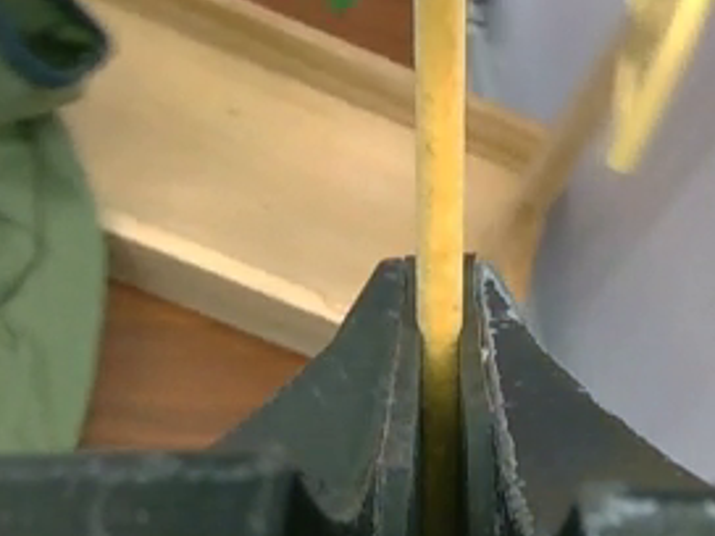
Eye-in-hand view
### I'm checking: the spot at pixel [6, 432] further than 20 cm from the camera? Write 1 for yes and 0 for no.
1

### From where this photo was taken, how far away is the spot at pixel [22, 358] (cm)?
60.7

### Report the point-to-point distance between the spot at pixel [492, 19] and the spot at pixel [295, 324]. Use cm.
44.1

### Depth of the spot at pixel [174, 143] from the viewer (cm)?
76.4

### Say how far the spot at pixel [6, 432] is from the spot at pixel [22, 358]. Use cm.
4.3

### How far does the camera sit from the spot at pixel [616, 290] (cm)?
70.4

